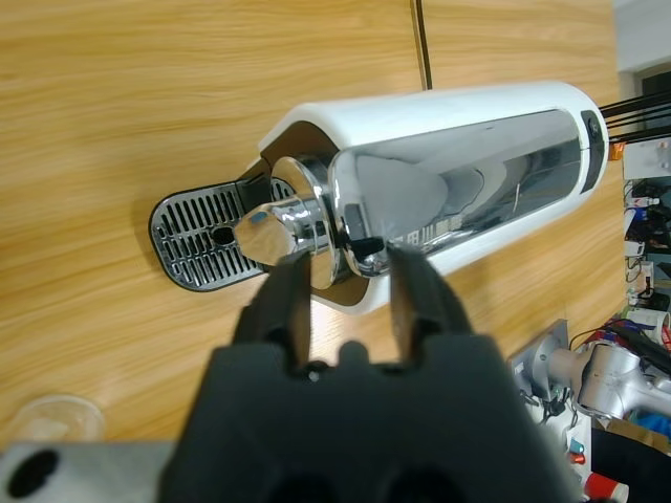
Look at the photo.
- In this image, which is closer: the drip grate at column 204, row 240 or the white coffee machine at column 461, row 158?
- the white coffee machine
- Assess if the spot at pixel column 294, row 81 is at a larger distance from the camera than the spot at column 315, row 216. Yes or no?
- yes
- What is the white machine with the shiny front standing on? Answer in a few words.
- A wooden table
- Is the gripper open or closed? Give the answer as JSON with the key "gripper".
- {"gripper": "open"}
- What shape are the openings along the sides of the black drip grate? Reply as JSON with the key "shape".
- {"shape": "narrow slots"}
